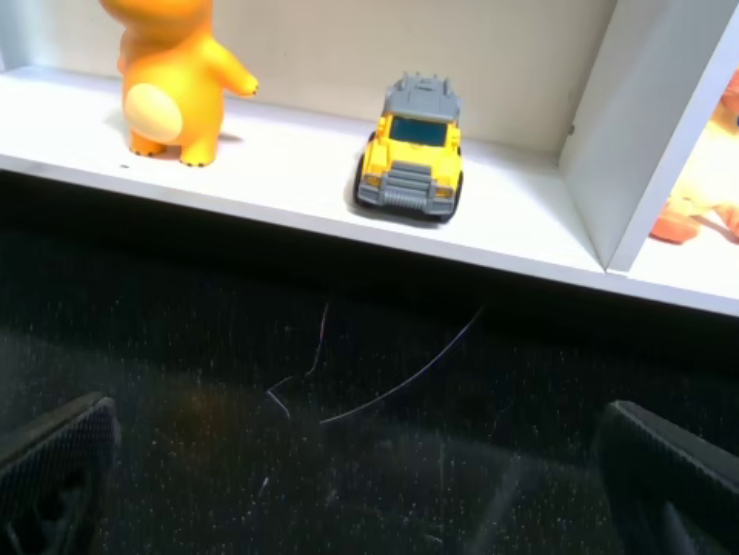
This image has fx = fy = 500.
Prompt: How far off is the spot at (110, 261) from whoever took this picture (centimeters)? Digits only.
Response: 38.5

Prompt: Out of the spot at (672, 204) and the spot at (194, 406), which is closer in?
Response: spot at (194, 406)

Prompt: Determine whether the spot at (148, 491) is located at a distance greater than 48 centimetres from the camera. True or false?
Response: false

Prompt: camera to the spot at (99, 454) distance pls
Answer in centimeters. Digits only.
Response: 9.2

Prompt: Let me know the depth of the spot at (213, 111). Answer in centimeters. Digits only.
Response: 31.8

